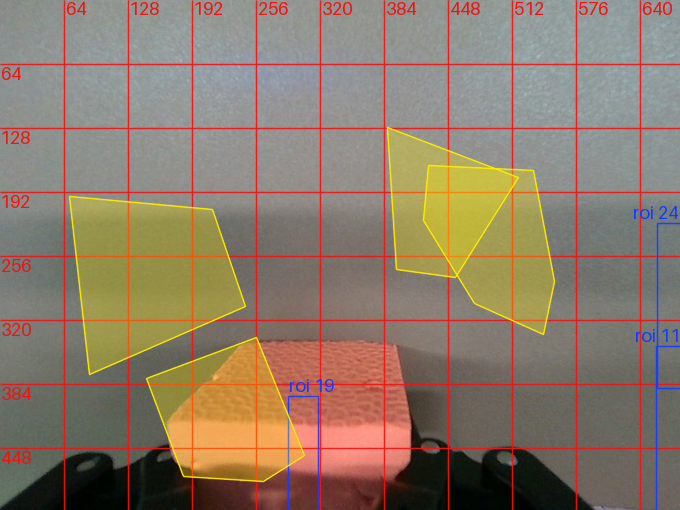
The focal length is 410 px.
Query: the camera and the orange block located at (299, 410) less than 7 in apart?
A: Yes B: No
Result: A
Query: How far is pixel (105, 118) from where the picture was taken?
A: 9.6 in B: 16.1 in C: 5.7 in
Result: C
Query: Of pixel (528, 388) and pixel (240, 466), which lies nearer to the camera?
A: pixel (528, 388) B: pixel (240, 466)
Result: B
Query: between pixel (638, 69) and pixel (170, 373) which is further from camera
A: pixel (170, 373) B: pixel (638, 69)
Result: A
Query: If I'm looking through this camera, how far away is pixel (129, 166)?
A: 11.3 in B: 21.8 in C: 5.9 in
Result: C
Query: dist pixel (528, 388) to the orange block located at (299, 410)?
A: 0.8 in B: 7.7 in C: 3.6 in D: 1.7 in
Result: C
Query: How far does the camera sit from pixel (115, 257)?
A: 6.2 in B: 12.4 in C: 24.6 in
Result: A
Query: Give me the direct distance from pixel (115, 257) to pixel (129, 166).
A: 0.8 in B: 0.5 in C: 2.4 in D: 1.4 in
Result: D
